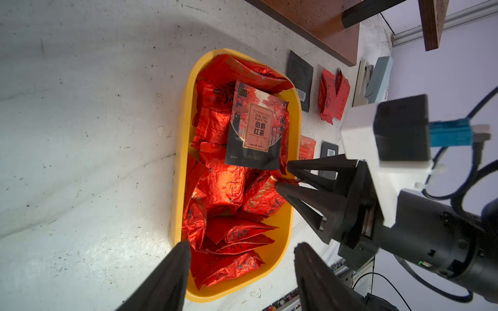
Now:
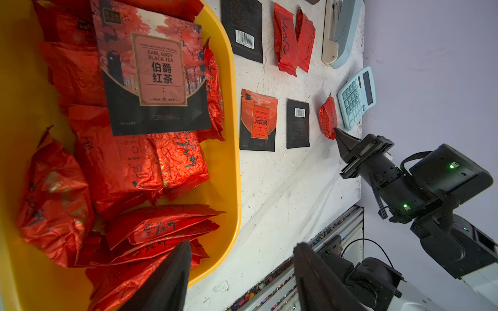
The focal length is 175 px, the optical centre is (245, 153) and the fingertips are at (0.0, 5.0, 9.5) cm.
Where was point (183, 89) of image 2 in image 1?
[268, 140]
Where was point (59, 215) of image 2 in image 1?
[198, 214]
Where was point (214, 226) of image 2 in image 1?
[271, 240]
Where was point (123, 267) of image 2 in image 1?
[217, 257]
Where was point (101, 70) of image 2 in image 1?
[229, 122]
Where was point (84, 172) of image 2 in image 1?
[205, 187]
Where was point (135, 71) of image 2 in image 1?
[246, 126]
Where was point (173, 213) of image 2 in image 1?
[248, 223]
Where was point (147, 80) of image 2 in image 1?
[250, 132]
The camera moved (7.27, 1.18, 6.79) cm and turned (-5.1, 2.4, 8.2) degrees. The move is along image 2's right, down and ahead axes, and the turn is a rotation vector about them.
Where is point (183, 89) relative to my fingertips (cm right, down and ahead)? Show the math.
In image 1: (268, 140)
Lens distortion: small
With the camera's turn undone = (268, 140) rotated by (5.1, -2.4, -8.2) degrees = (258, 122)
Parallax in x = 258 − 183 = 75 px
Pixels from centre = 258 − 245 = 13 px
Depth = (focal length × move right − pixels from centre × move ahead) ÷ parallax = (175 × 7.27 − 13 × 6.79) ÷ 75 = (1272.25 − 88.27) ÷ 75 = 1183.98 ÷ 75 = 15.8 cm
Right of the camera ≈ -5.5 cm
Down from the camera ≈ -5.4 cm
Offset = (right, down, depth) − fingertips = (-5.5, -5.4, 15.8) − (0.0, 5.0, 9.5) = (-5.5, -10.4, 6.3) cm
Between the fingers? no
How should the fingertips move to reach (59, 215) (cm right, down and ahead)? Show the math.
In image 1: (198, 214)
Lens distortion: small
With the camera's turn undone = (198, 214) rotated by (5.1, -2.4, -8.2) degrees = (199, 204)
Parallax in x = 199 − 59 = 140 px
Pixels from centre = 199 − 245 = -46 px
Depth = (focal length × move right − pixels from centre × move ahead) ÷ parallax = (175 × 7.27 − (-46) × 6.79) ÷ 140 = (1272.25 − (-312.34)) ÷ 140 = 1584.59 ÷ 140 = 11.3 cm
Right of the camera ≈ -12.0 cm
Down from the camera ≈ 3.8 cm
Offset = (right, down, depth) − fingertips = (-12.0, 3.8, 11.3) − (0.0, 5.0, 9.5) = (-12.0, -1.2, 1.8) cm
Between the fingers? no
